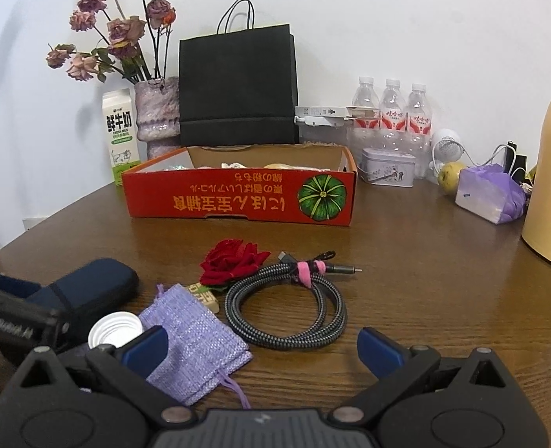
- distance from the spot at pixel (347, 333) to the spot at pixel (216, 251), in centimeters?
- 12.3 cm
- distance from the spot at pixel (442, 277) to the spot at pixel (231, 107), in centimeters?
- 50.5 cm
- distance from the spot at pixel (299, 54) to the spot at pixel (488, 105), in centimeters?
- 48.7 cm
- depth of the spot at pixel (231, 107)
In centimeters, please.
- 57.5 cm
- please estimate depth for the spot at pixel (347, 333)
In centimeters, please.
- 19.2 cm
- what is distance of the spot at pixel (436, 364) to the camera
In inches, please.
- 2.8 in
